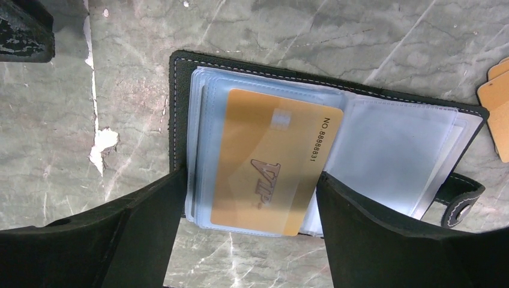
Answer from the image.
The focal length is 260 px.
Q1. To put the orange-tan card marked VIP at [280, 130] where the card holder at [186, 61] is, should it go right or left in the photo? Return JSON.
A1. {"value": "left"}

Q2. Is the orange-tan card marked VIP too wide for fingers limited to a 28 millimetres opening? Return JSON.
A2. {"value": true}

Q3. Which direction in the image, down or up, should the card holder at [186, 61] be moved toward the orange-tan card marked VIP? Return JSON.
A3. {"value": "down"}

